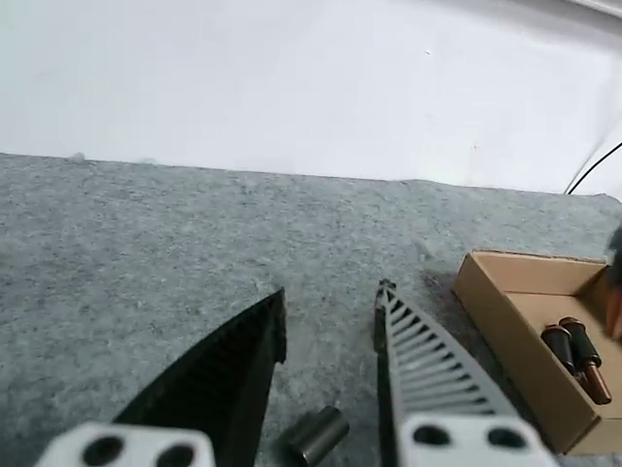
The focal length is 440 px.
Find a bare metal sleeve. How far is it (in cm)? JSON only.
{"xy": [313, 436], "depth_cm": 21.7}
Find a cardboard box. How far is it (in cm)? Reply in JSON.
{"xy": [504, 306], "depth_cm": 30.7}
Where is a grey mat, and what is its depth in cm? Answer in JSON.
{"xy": [146, 254], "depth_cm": 32.1}
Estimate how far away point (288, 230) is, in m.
0.388
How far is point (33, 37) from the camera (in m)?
0.348
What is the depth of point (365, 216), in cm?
43.8
